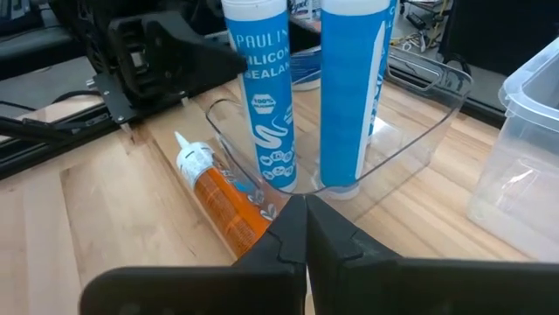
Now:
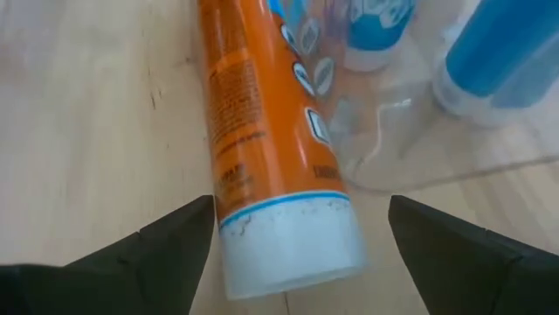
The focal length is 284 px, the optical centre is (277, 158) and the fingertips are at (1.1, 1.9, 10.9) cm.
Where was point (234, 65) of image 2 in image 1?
[237, 222]
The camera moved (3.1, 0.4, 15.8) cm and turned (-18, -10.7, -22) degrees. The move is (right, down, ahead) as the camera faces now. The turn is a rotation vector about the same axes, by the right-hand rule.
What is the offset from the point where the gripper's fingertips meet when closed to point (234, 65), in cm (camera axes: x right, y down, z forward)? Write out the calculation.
In image 1: (237, 222)
Lens distortion: small
Without the rotation = (237, 222) rotated by (18, 10.7, 22) degrees = (286, 124)
Disparity in y = 124 - 65 = 59 px
Pixels from centre = 124 - 158 = -34 px
Depth = (focal length * move down - pixels from centre * move ahead) / disparity = (284 * 0.4 - (-34) * 15.8) / 59 = (113.6 - (-537.2)) / 59 = 650.8 / 59 = 11.0 cm
Right of the camera = (x - centre x) * depth / focal length = (234 - 277) * 11.0 / 284 = -1.7 cm
Down from the camera = (y - centre y) * depth / focal length = (65 - 158) * 11.0 / 284 = -3.6 cm
Offset = (right, down, depth) - fingertips = (-1.7, -3.6, 11.0) - (1.1, 1.9, 10.9) = (-2.8, -5.5, 0.1) cm
Between the fingers? no
